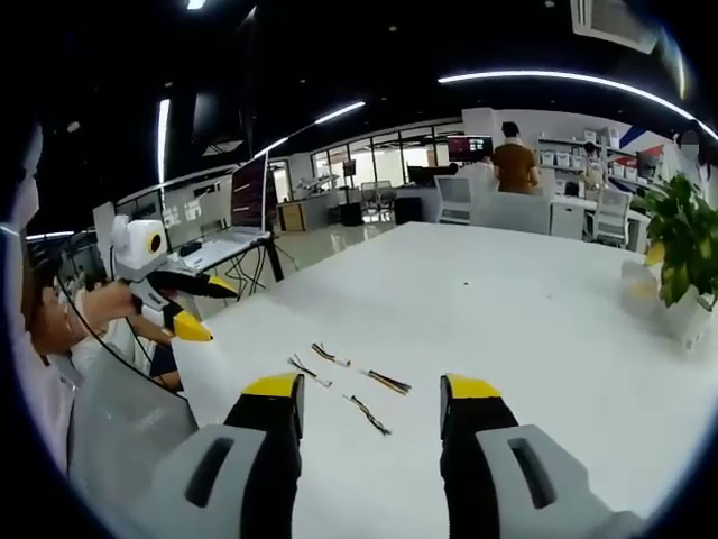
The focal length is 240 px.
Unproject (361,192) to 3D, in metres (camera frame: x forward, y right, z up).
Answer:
(5.277, -0.096, 1.930)

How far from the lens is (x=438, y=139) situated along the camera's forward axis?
4.611 metres

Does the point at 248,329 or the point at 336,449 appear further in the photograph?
the point at 248,329

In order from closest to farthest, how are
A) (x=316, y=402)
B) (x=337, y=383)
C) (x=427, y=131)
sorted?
(x=316, y=402), (x=337, y=383), (x=427, y=131)

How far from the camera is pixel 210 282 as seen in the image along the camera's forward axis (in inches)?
10.95

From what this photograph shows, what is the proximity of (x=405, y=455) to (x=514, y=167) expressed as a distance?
245.8cm

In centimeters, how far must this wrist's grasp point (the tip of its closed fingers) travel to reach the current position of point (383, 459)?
16.5

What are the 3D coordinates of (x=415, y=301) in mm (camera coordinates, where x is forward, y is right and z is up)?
(510, 109, -56)

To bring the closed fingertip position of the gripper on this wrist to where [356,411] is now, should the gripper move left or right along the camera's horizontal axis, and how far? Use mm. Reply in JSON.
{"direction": "left", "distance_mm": 24}

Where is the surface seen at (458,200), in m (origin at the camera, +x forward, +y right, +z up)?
(2.318, 0.987, 0.806)

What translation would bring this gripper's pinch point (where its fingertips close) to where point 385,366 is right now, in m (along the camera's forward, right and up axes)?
(0.216, 0.018, -0.083)

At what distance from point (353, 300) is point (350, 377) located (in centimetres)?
23.9

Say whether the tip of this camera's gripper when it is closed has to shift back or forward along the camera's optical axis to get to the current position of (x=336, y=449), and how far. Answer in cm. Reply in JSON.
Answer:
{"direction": "forward", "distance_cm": 9.3}

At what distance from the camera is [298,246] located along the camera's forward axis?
4.020 m

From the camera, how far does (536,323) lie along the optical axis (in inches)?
14.12

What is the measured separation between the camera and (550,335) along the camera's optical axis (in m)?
0.321

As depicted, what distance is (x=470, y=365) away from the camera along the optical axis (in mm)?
313

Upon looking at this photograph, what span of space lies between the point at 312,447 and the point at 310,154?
6.524m

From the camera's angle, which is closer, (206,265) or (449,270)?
(206,265)

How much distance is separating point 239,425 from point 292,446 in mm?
20

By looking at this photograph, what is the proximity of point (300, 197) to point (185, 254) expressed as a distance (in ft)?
16.644

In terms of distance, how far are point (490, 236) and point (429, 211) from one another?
3646mm

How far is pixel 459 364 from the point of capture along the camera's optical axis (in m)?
0.321

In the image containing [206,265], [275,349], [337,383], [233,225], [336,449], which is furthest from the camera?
[233,225]

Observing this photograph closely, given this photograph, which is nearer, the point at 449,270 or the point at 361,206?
the point at 449,270

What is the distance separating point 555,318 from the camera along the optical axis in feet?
1.169

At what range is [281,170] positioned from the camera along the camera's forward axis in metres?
5.302
